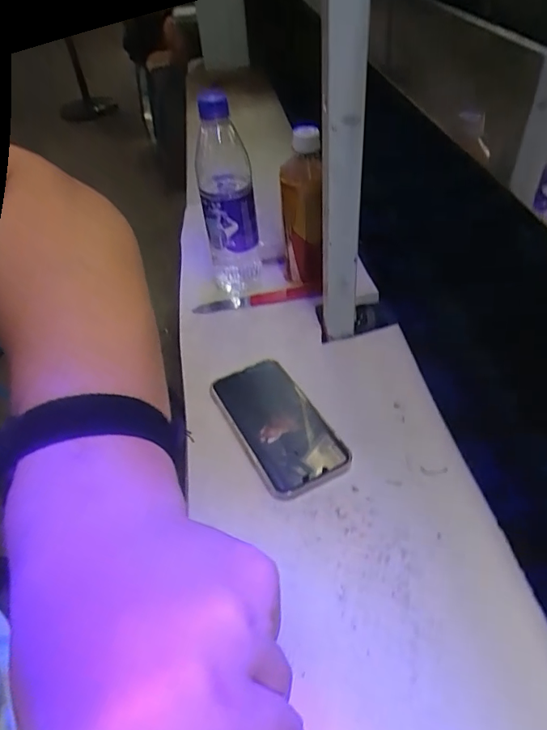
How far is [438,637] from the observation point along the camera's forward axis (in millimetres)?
353

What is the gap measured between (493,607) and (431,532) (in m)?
0.07

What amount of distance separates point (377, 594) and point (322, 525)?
69mm

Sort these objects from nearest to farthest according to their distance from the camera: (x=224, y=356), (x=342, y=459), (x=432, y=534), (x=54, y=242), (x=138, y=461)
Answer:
(x=138, y=461) < (x=54, y=242) < (x=432, y=534) < (x=342, y=459) < (x=224, y=356)

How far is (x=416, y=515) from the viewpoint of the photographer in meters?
0.42

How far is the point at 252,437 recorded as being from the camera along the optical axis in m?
0.48

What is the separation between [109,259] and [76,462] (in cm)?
14.4

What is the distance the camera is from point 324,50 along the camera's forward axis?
1.262ft

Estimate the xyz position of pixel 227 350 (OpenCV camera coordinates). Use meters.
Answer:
(-0.053, -0.016, 0.580)

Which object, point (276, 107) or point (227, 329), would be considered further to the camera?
point (276, 107)

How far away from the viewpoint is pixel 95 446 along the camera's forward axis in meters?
0.21

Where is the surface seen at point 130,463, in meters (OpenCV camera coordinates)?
(-0.060, 0.041, 0.210)

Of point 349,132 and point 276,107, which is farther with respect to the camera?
point 276,107

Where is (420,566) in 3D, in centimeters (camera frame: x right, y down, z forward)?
(11.4, 15.7, 39.0)

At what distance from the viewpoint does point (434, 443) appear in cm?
46.9

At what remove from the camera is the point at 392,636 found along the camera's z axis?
356 mm

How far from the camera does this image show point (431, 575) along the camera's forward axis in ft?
1.26

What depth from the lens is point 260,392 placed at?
524mm

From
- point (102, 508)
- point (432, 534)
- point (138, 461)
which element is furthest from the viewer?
point (432, 534)

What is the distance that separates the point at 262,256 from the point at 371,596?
0.46 meters

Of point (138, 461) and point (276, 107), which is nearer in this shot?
point (138, 461)

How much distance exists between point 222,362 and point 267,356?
0.168 feet

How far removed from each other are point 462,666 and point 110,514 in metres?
0.28
